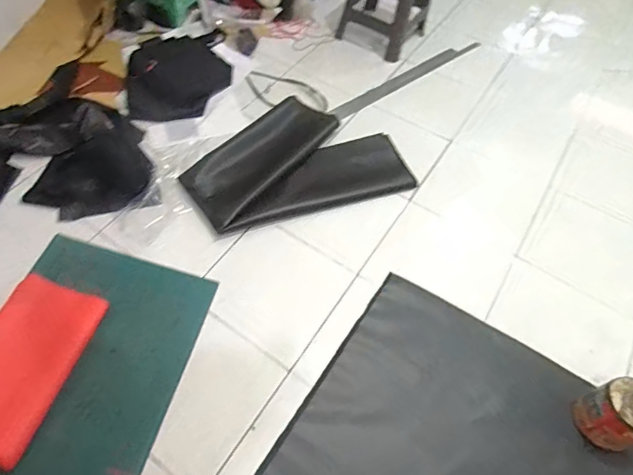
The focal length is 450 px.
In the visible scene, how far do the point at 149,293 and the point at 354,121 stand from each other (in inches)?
44.58

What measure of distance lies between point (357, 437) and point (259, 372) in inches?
12.34

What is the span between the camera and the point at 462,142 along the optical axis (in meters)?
2.025

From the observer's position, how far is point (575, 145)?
202.7cm

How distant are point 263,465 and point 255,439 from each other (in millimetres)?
66

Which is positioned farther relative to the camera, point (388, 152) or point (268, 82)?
point (268, 82)

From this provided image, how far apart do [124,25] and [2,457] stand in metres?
2.022

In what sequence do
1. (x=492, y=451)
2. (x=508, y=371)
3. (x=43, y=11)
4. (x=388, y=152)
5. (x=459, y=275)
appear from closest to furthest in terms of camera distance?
1. (x=492, y=451)
2. (x=508, y=371)
3. (x=459, y=275)
4. (x=388, y=152)
5. (x=43, y=11)

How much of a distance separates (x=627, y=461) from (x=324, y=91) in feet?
5.453

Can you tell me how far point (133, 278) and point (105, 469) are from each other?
54.3cm

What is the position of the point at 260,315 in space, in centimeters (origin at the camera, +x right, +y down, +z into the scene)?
(-17.9, 24.6, 142.8)

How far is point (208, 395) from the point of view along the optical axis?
1.267 meters

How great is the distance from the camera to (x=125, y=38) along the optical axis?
209.7 cm

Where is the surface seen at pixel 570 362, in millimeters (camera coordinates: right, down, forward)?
(729, 362, 1450)

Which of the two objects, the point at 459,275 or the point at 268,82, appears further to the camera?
the point at 268,82

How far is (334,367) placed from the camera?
1.360 meters

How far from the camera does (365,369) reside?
137.1cm

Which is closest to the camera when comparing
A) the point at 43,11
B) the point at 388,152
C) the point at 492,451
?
the point at 492,451

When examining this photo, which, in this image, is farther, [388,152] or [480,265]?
[388,152]

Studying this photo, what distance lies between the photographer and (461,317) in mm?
1540

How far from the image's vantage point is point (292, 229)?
5.262ft

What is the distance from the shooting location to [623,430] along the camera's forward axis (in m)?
1.281

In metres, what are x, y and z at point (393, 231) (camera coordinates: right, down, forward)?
(0.267, -0.023, 1.667)
